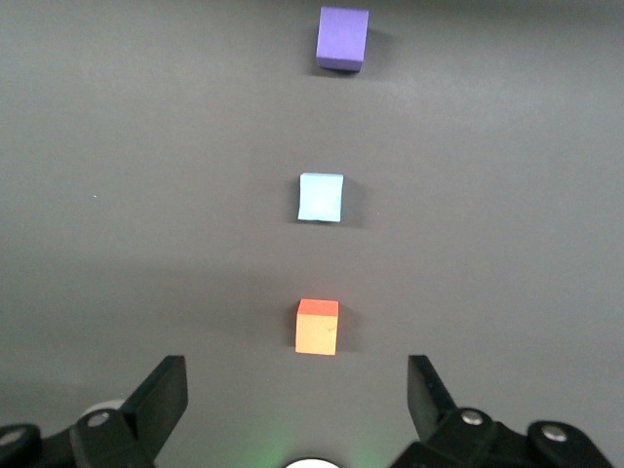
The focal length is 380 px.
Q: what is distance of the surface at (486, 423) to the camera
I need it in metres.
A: Approximately 0.101 metres.
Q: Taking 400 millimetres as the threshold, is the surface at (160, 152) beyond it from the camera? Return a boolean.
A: True
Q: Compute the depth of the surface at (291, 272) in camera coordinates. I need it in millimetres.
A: 606 millimetres.
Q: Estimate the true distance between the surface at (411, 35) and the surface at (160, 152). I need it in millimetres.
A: I get 408 millimetres.
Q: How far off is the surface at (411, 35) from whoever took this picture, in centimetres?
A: 52.5 centimetres or so.
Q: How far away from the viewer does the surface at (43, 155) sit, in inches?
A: Roughly 23.4 inches.
